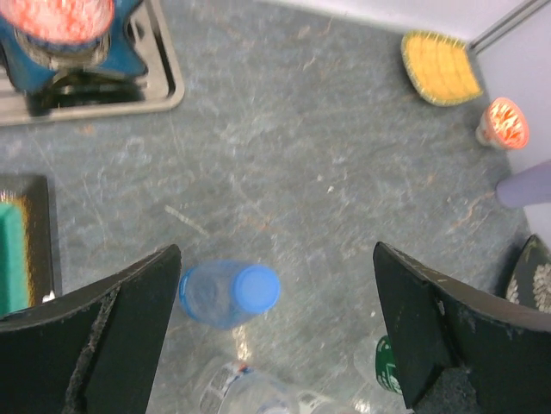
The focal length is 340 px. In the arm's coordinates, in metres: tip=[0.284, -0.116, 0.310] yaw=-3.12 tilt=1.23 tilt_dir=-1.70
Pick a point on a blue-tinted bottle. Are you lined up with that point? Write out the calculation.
Blue-tinted bottle: at (228, 293)
Spot straight below the gripper: (214, 279)
Error right in the image ≈ 0.005 m
Error up in the image ≈ -0.012 m
Image right, in the arm's axes = (cos(yaw), sin(yaw)) = (cos(-3.12), sin(-3.12)) = (-1.000, -0.022)
Image up, in the arm's axes = (-sin(yaw), cos(yaw)) = (0.022, -1.000)
Move = error right × image right + error up × image up = 0.005 × (-1.000, -0.022) + (-0.012) × (0.022, -1.000) = (-0.005, 0.012) m
Goal = tip + move = (0.284, -0.116) + (-0.005, 0.012) = (0.279, -0.104) m
Length of the move = √((-0.005)² + 0.012²) = 0.013 m
Lined up (within 0.02 m)? 0.013 < 0.02, so yes
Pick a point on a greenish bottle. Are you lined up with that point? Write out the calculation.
Greenish bottle: at (385, 363)
Spot straight below the gripper: (214, 279)
Error right in the image ≈ 0.227 m
Error up in the image ≈ -0.080 m
Image right, in the arm's axes = (cos(yaw), sin(yaw)) = (cos(-3.12), sin(-3.12)) = (-1.000, -0.022)
Image up, in the arm's axes = (-sin(yaw), cos(yaw)) = (0.022, -1.000)
Move = error right × image right + error up × image up = 0.227 × (-1.000, -0.022) + (-0.080) × (0.022, -1.000) = (-0.229, 0.075) m
Goal = tip + move = (0.284, -0.116) + (-0.229, 0.075) = (0.055, -0.041) m
Length of the move = √((-0.229)² + 0.075²) = 0.241 m
Lined up (within 0.02 m)? 0.241 ≥ 0.02, so no
